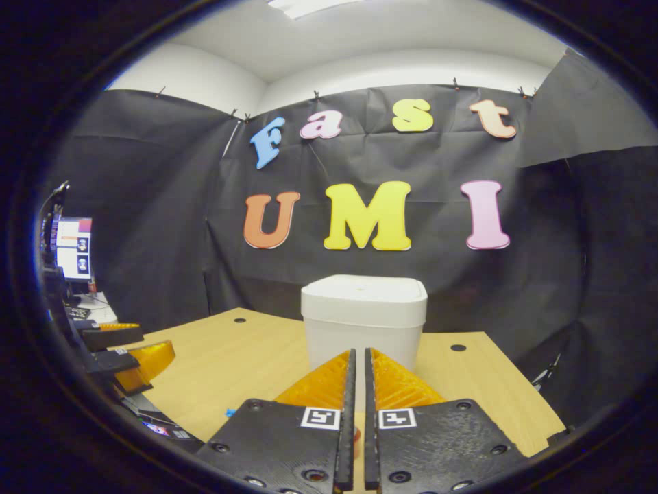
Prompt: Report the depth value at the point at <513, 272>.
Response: 0.572m

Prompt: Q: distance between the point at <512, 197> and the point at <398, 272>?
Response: 0.566m

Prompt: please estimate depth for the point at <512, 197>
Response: 0.581m

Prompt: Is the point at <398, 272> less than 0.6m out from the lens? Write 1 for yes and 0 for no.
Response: 0

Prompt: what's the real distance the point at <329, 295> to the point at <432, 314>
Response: 0.593m

